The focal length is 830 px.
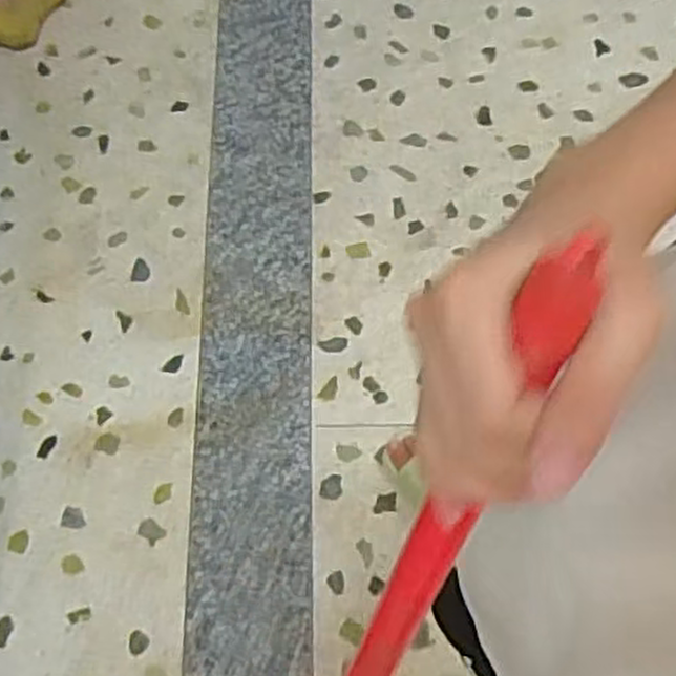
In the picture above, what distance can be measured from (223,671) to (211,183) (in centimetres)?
86.3

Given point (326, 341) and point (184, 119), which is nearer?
point (326, 341)

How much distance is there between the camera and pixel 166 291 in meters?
1.497

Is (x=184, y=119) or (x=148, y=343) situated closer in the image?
(x=148, y=343)

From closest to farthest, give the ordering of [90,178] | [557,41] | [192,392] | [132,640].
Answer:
[132,640] < [192,392] < [90,178] < [557,41]

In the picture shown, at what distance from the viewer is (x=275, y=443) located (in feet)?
4.563

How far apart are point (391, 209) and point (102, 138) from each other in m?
0.583

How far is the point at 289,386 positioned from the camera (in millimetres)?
1426

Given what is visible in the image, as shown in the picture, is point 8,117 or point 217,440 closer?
point 217,440

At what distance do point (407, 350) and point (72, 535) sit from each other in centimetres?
63.2

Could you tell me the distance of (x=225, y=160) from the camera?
158.7cm

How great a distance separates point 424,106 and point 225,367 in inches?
26.12

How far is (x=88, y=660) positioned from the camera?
1273 mm

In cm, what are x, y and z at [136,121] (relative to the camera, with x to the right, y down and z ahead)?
(-39.8, -42.9, 161.3)

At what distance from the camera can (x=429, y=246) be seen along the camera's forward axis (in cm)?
153.5

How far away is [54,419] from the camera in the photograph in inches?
54.88

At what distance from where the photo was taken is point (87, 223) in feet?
5.027

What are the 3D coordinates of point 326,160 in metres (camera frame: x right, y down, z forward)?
(-0.022, -0.347, 1.600)

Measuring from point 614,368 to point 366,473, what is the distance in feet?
3.759

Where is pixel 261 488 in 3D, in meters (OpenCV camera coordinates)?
(-0.125, 0.247, 1.361)

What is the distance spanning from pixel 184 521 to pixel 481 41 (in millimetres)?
1145

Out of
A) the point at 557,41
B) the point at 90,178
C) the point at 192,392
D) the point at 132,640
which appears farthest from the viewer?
the point at 557,41

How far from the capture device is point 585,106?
5.425 feet
